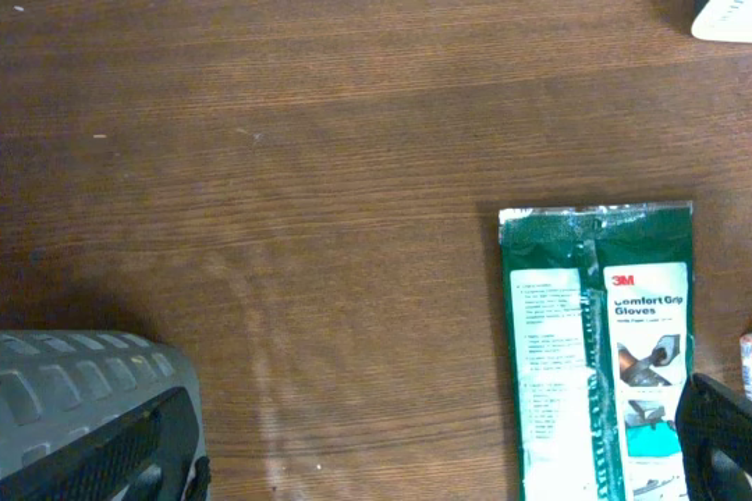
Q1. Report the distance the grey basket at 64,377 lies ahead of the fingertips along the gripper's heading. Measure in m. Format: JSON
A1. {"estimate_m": 0.101}

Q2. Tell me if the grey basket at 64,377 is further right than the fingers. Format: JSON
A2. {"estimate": false}

